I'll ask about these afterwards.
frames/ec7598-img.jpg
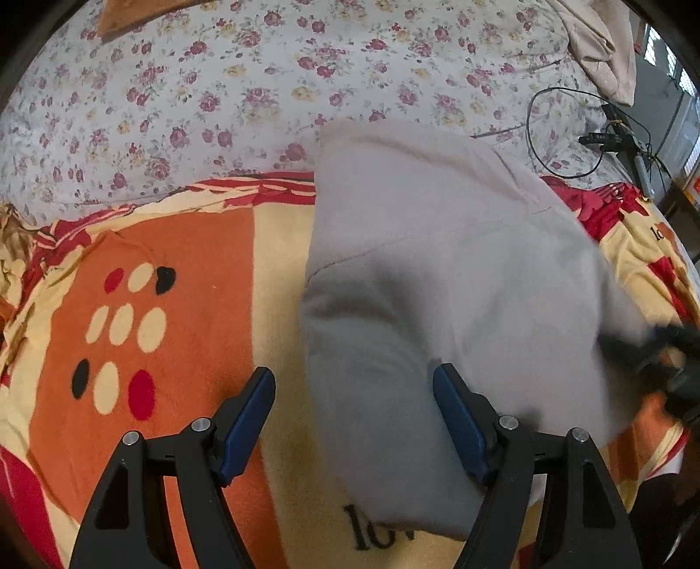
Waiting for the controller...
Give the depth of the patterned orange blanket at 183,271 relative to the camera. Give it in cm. 19.1
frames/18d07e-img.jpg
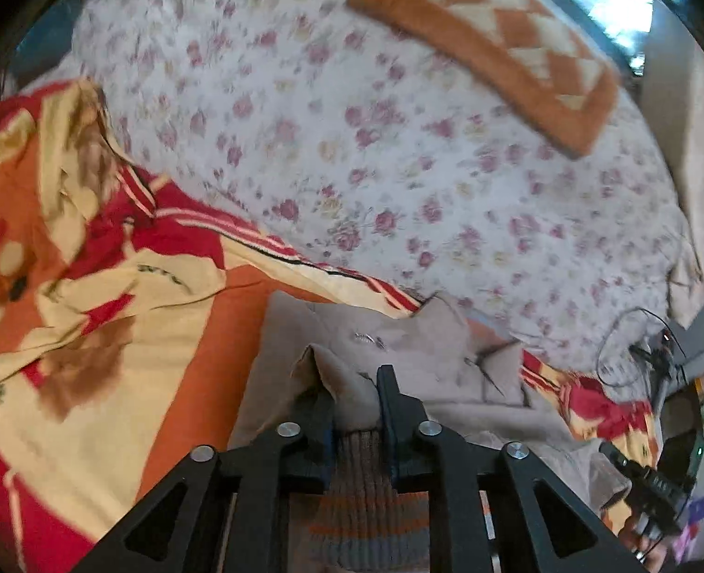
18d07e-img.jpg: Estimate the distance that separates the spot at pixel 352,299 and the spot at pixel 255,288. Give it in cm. 12.1
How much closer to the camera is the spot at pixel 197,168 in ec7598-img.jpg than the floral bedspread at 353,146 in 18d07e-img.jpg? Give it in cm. 6.5
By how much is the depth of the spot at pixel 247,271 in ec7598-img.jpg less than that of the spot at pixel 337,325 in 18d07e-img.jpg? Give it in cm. 7.3
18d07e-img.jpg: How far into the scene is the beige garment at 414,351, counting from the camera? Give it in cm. 29.6
